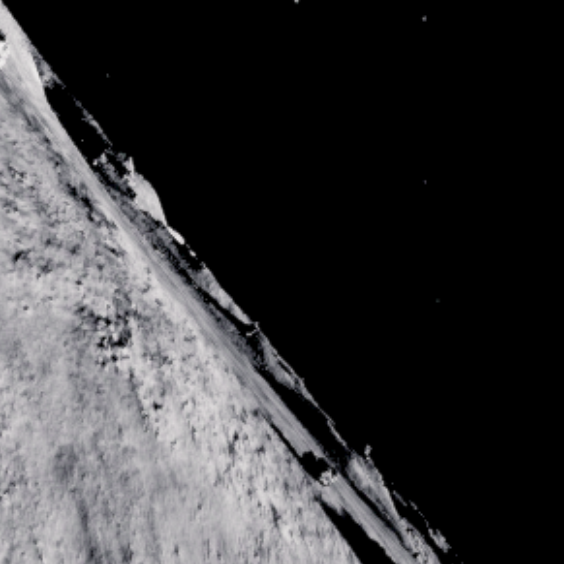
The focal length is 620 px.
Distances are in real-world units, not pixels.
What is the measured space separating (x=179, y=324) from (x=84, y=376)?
15.3 m

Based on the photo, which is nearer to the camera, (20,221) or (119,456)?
(119,456)

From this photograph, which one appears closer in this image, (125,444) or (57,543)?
(57,543)

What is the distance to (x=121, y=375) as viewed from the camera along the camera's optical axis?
1672 cm

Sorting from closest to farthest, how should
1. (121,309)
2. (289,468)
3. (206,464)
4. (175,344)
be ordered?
(206,464), (121,309), (175,344), (289,468)

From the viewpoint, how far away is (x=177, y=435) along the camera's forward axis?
58.7 ft

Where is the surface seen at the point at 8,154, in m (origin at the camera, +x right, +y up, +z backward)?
(-8.05, 3.58, -20.04)

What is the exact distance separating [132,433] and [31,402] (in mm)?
3769

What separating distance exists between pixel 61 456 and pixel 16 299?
4084 mm

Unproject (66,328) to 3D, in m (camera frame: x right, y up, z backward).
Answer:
(-5.09, -1.25, -15.34)

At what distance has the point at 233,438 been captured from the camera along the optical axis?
78.8 feet

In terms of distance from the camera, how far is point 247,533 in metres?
18.2

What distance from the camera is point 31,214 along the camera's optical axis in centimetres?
1799

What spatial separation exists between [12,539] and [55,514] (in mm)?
1415

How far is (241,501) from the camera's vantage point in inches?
775

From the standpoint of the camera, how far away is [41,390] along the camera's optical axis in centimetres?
1222

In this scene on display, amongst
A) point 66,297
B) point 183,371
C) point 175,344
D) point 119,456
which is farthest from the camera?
point 175,344

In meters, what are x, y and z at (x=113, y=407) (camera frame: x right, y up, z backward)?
(-3.96, -3.10, -14.83)

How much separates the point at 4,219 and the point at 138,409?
5.57m

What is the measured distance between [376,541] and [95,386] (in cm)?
4279

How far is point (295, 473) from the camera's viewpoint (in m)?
32.4

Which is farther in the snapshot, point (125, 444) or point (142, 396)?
point (142, 396)

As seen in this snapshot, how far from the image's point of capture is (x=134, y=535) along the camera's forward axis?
1178cm
